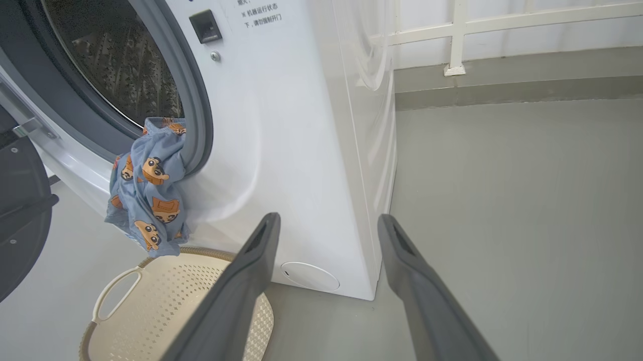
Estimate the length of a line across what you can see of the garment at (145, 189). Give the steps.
Actual span ≈ 16.6 cm
Edge pixels: (144, 133), (148, 256)
Span in the image = √((148 - 144)² + (256 - 133)²) = 123 px
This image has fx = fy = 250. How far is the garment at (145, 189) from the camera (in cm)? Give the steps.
Depth = focal length · actual span / span in the image = 250 · 16.6 / 123 = 33.7 cm
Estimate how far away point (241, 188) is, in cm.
30.4
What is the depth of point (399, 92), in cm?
84.4
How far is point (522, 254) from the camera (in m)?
0.428
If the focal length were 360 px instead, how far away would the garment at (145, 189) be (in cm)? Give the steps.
Depth = focal length · actual span / span in the image = 360 · 16.6 / 123 = 48.6 cm
